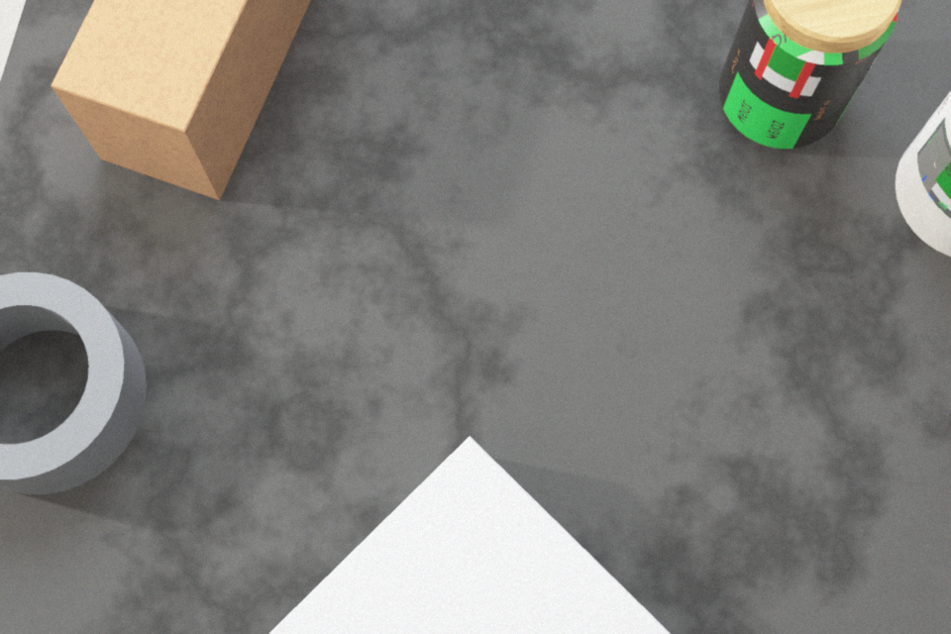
From where the picture was taken, the spot at pixel (0, 302) is about 69.7 centimeters away.
The spot at pixel (723, 104) has a depth from the camera of 77.2 centimeters.
The distance between the camera and the spot at pixel (950, 482) comes out to 71.4 centimeters.
